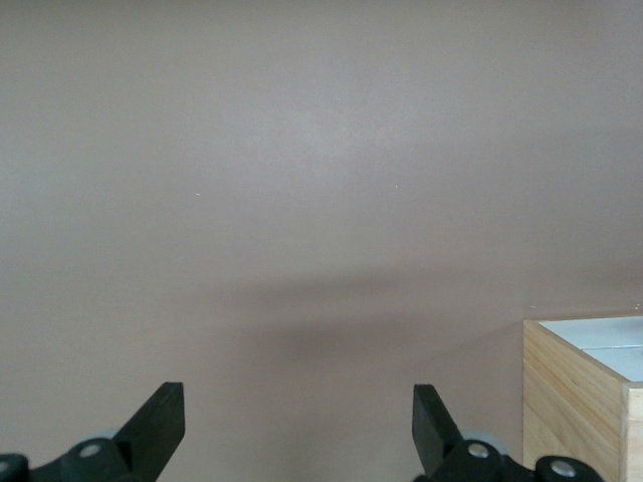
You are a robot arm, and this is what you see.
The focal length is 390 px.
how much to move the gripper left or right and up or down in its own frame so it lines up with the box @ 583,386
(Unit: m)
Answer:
Shift 0.298 meters right and 0.118 meters down.
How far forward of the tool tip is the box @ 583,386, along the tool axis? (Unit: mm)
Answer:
Around 257 millimeters to go.
